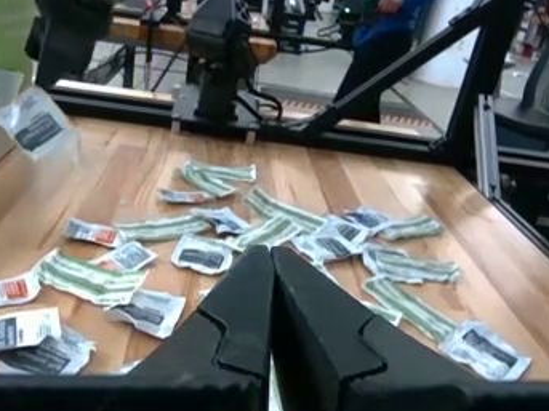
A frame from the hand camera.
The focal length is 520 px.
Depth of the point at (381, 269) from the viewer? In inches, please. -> 18.8
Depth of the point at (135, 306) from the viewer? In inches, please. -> 14.4
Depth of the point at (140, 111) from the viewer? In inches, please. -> 28.7
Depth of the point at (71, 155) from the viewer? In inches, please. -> 23.1
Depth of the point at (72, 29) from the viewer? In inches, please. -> 16.9
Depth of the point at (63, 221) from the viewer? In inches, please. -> 17.9
